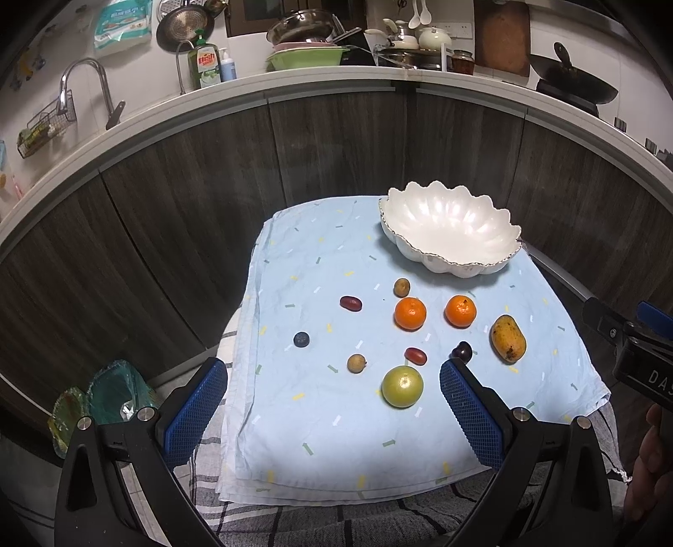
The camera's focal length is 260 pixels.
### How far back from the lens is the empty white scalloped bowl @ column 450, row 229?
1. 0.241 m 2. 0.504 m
2

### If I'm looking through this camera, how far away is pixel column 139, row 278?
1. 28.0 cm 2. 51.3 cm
2

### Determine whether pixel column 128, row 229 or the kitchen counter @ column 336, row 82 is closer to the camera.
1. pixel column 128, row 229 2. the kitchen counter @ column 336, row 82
1

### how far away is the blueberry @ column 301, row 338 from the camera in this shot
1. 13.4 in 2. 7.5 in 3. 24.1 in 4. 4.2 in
1

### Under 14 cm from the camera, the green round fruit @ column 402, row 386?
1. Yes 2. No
2

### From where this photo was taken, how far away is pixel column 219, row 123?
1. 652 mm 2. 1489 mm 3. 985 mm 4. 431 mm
4

